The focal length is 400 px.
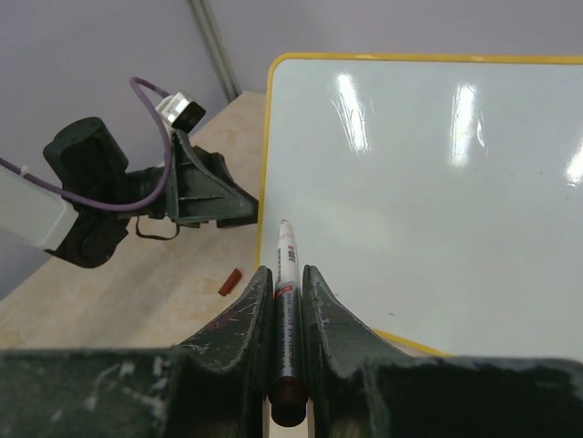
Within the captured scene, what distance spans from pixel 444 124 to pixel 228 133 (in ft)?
1.839

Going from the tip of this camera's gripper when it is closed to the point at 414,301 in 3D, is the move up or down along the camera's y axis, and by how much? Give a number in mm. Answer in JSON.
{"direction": "down", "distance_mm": 61}

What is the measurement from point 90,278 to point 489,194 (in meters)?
0.580

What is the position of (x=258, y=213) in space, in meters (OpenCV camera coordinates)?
(-0.040, -0.006, 0.479)

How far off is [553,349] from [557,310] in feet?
0.118

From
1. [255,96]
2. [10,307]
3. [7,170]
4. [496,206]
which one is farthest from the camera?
[255,96]

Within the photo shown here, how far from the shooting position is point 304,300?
118 millimetres

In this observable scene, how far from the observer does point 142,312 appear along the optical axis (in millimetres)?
552

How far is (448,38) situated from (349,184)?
35.7cm

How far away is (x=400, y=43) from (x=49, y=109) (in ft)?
1.967

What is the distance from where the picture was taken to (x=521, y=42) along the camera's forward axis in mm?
543

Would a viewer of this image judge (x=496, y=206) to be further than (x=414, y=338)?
No

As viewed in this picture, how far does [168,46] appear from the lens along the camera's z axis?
813mm

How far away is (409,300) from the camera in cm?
39.3

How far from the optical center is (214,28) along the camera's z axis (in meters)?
0.867

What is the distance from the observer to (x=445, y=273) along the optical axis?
0.370 metres

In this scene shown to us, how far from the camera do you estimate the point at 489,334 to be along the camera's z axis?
0.356 m

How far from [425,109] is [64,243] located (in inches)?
15.27

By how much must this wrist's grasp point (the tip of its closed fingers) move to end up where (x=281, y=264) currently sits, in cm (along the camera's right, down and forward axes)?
(-0.4, -0.3, 1.0)

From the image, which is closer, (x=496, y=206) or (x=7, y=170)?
(x=496, y=206)

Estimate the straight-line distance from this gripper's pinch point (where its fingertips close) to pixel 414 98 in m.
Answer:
0.271

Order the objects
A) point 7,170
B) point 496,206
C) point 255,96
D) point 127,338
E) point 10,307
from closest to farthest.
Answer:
1. point 496,206
2. point 7,170
3. point 127,338
4. point 10,307
5. point 255,96

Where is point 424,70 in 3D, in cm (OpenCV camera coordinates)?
(11.9, -13.2, 34.8)

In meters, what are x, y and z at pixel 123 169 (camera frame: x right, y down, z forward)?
(-0.190, -0.056, 0.450)

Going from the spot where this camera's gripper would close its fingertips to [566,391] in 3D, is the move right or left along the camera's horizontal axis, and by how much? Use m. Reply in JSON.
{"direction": "right", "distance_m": 0.023}

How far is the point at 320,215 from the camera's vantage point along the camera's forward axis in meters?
0.429
